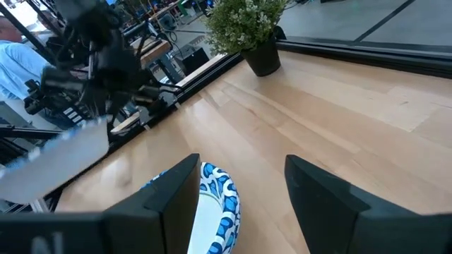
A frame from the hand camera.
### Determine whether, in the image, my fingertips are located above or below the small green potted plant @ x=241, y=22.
In the image, the fingertips are below the small green potted plant @ x=241, y=22.

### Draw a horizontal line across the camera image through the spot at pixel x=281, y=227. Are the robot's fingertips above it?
Yes.

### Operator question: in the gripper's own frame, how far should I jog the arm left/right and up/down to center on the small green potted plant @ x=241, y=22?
The gripper should go 1.9 cm to the right and 9.1 cm up.

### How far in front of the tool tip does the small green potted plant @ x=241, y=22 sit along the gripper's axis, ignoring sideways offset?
38.2 cm in the pointing direction.

